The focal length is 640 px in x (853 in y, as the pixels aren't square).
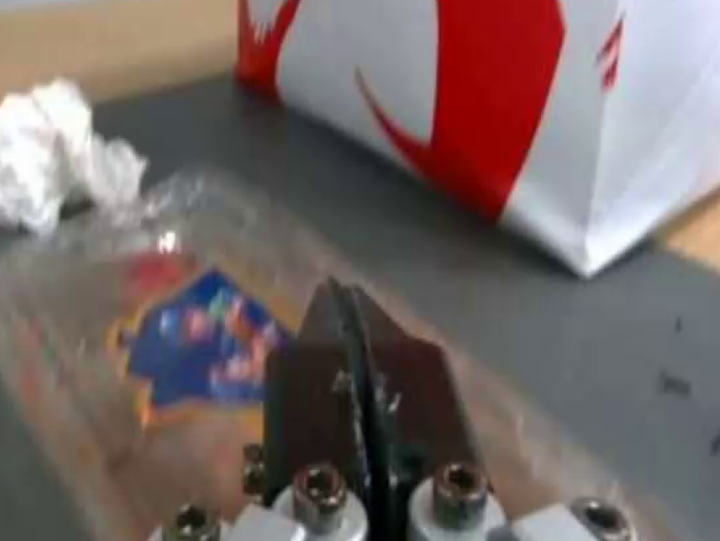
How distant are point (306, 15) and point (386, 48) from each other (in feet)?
0.21

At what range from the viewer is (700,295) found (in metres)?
0.31

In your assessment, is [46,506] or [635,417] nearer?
[46,506]

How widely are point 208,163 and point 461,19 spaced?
0.519ft

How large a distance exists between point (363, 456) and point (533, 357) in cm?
17.7

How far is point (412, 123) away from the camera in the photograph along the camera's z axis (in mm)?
335

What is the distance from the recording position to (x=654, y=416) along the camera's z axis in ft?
0.81

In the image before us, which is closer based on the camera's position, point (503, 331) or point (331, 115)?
point (503, 331)

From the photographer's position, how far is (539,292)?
29.9cm

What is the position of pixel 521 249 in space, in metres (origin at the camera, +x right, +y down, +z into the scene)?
(0.079, -0.007, 0.327)

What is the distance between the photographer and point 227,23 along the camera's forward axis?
594mm

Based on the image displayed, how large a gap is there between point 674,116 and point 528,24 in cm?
8.4

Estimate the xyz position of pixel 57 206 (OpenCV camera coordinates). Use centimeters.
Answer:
(-14.4, -2.4, 29.4)

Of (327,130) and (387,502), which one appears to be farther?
(327,130)

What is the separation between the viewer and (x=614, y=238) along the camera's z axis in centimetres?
31.3

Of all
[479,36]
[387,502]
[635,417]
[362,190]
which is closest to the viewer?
[387,502]

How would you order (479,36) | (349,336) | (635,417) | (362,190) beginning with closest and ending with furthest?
(349,336), (635,417), (479,36), (362,190)

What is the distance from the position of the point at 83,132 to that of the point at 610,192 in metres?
0.24

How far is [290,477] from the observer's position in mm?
94

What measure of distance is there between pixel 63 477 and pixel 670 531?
18.8cm

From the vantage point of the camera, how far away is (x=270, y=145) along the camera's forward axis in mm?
399

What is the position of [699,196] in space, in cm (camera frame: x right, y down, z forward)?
(17.8, -2.8, 36.2)

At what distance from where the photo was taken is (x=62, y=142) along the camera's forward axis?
292 millimetres
